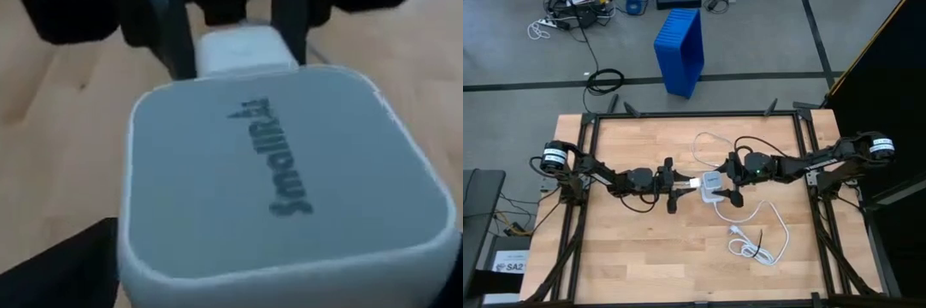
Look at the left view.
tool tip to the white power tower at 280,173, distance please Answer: About 35 millimeters.
